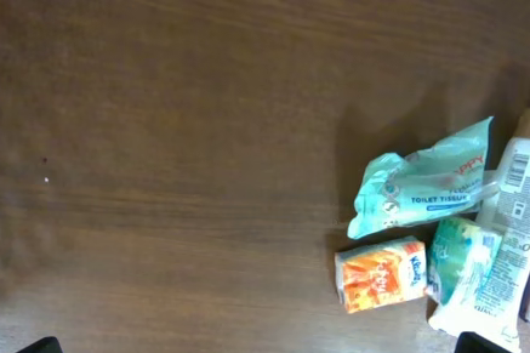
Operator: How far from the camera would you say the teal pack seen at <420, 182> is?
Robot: The teal pack seen at <420, 182> sits about 0.309 meters away.
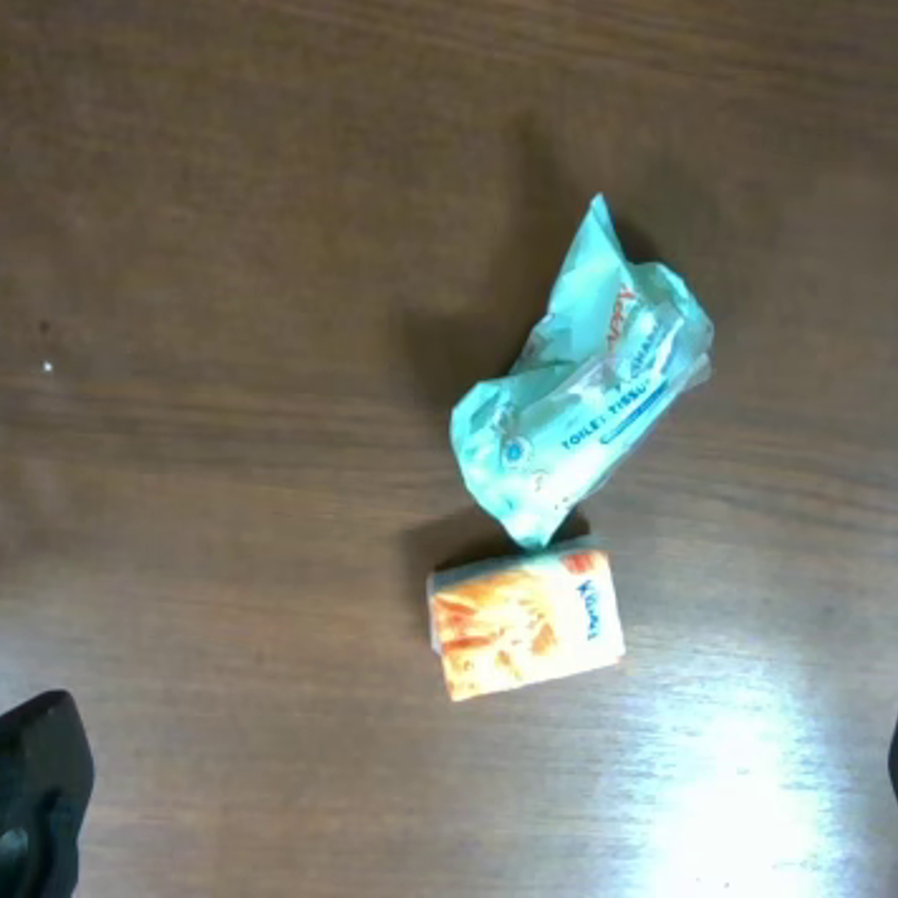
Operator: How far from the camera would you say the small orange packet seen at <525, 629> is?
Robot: The small orange packet seen at <525, 629> sits about 0.333 meters away.
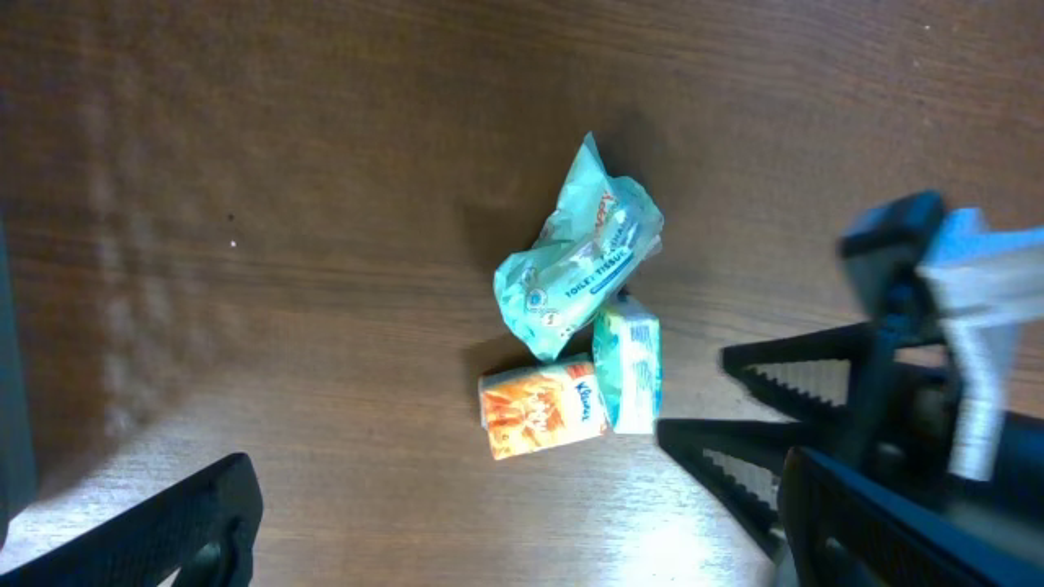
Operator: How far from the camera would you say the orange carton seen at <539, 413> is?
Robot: The orange carton seen at <539, 413> sits about 0.333 meters away.
